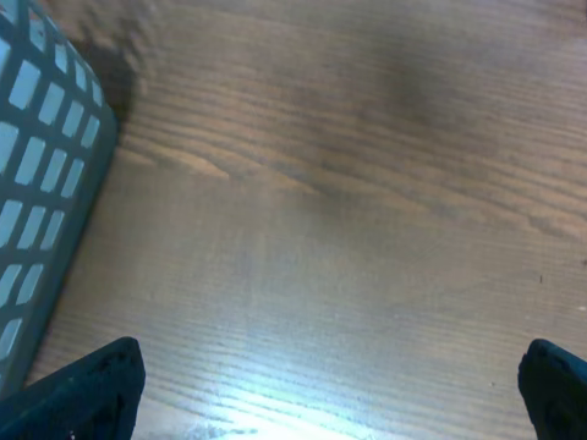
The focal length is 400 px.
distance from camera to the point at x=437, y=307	30.1 cm
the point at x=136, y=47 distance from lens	35.6 cm
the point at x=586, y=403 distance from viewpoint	6.7 cm
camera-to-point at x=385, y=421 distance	29.2 cm
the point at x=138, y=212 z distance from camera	33.4 cm
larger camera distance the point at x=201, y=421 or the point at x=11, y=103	The point at x=201, y=421
